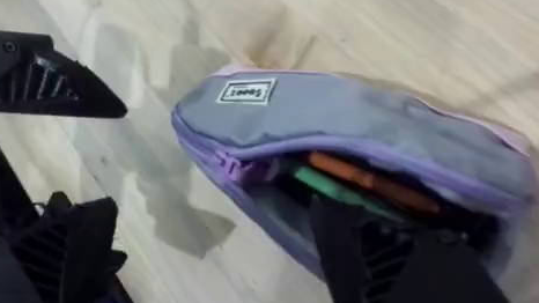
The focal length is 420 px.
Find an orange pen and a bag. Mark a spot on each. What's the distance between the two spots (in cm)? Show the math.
Orange pen: at (327, 163), depth ≈ 25.6 cm
Bag: at (258, 116), depth ≈ 24.5 cm
Offset in the image plane ≈ 5.1 cm
Depth offset = 25.6 - 24.5 = 1.1 cm
Total distance = sqrt(offset in the image plane^2 + depth offset^2) = sqrt(5.1^2 + 1.1^2) = 5.2 cm
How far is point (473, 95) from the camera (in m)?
0.242
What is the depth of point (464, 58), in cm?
24.2
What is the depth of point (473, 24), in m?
0.237
